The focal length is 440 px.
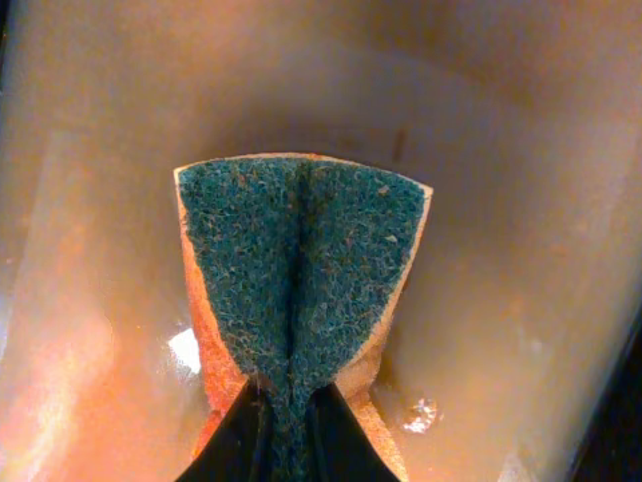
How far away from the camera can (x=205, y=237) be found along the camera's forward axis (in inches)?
3.44

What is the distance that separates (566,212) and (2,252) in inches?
5.75

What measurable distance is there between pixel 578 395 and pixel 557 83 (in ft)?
0.27

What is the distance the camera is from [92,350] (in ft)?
0.37

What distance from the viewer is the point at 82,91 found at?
0.339ft

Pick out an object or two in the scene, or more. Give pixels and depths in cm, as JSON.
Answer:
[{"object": "sponge", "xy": [305, 288], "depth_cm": 8.7}, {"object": "brown tray", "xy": [527, 267], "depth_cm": 11.4}]

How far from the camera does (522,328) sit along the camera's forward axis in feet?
0.38

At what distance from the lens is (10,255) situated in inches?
4.29

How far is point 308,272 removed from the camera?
0.09 meters

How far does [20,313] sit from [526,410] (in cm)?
13.9

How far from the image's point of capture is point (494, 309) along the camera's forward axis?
0.12 meters

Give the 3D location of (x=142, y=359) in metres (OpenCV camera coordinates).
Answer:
(-0.049, 0.032, 0.115)

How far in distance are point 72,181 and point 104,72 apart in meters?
0.03

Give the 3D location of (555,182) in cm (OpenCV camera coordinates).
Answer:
(5.8, -1.4, 11.1)

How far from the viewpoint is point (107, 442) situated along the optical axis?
4.66 inches
